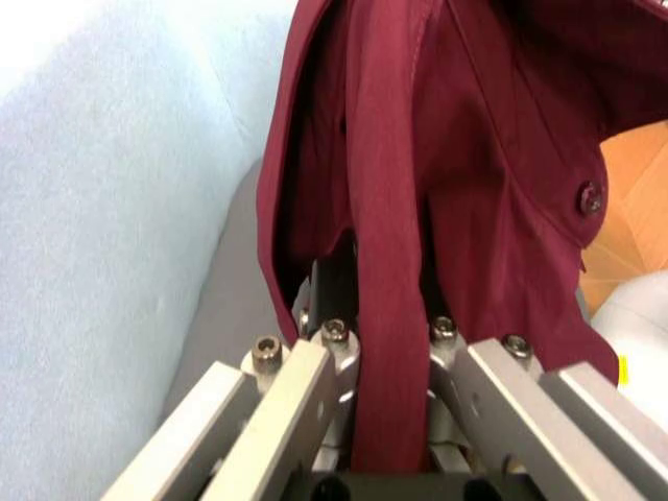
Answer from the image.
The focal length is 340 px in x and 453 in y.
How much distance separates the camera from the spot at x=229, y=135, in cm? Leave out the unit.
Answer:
70.9
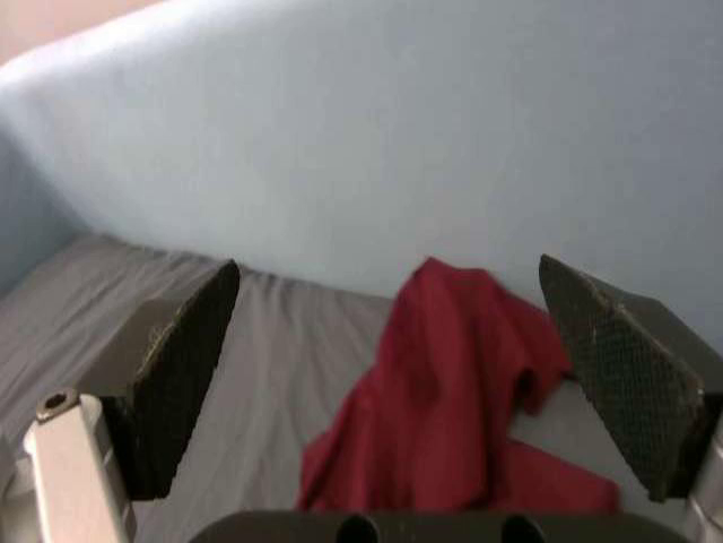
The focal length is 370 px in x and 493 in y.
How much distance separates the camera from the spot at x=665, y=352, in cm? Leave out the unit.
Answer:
7.0
